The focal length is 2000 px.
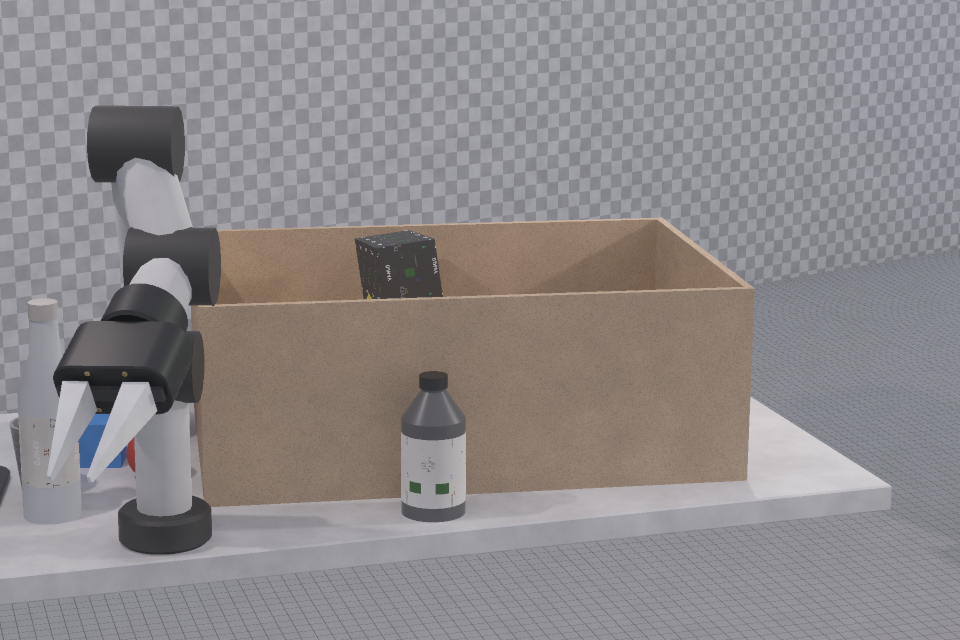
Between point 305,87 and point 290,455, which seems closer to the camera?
point 290,455

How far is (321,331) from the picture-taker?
2.112m

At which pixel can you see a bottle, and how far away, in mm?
[40,425], 2057 mm

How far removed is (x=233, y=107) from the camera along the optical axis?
17.430 feet

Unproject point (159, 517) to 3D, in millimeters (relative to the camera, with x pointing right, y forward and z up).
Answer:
(-320, 2004, -197)

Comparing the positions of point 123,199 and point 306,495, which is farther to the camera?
point 306,495

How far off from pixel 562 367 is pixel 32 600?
0.609m

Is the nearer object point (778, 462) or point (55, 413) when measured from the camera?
point (55, 413)

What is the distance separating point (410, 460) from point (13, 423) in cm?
43.9

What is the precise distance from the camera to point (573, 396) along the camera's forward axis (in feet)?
7.141

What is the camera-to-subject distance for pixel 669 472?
221.7cm

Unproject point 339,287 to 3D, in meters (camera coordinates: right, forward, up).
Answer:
(-0.176, 2.506, 0.041)

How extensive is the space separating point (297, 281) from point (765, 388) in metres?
3.068

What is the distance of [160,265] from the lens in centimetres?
180.0

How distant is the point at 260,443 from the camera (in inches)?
83.90

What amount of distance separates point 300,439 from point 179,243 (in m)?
0.387

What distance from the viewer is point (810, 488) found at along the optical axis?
2.210 metres

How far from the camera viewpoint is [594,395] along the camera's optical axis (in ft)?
7.153
